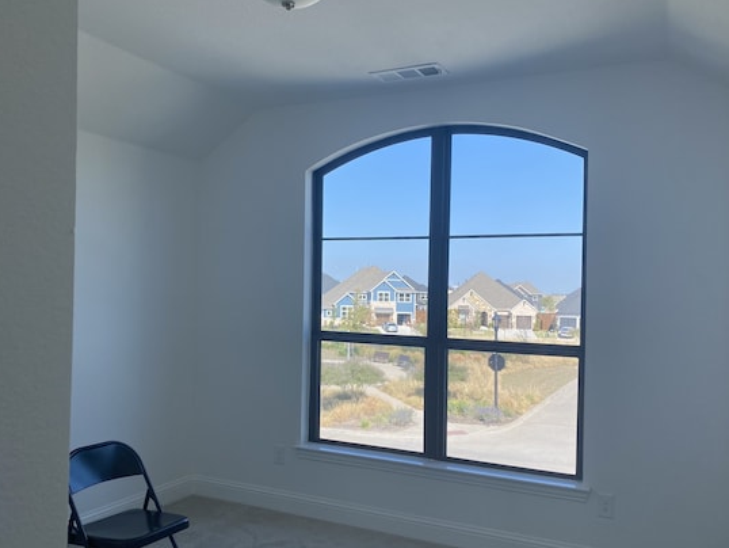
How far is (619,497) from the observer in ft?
11.1

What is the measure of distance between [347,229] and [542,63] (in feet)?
5.12

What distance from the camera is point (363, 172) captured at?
4.21 metres

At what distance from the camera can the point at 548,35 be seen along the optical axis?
10.00 feet

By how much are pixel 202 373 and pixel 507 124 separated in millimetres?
2628

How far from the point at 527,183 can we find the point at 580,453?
155 centimetres

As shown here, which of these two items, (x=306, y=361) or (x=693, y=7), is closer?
(x=693, y=7)

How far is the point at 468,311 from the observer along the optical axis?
3891mm

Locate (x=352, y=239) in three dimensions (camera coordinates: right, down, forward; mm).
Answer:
(-76, -226, 4228)

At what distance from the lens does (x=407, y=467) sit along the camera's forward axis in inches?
152

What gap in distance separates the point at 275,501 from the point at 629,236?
2.72m

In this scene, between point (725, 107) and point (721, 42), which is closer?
point (721, 42)

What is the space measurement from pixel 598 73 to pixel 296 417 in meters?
2.72

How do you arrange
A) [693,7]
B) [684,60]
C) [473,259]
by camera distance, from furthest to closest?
[473,259]
[684,60]
[693,7]

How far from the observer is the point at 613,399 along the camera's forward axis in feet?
11.2

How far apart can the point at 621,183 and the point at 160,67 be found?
2.57 m

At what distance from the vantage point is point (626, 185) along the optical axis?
3.42 meters

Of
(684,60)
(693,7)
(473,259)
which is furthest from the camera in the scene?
(473,259)

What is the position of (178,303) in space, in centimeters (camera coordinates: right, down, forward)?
(-128, 20, 440)

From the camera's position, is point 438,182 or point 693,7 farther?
point 438,182

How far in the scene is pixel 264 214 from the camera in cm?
433

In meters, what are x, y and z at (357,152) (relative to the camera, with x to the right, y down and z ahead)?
(-0.05, -0.79, 4.22)

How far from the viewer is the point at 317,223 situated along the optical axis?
4.30 meters
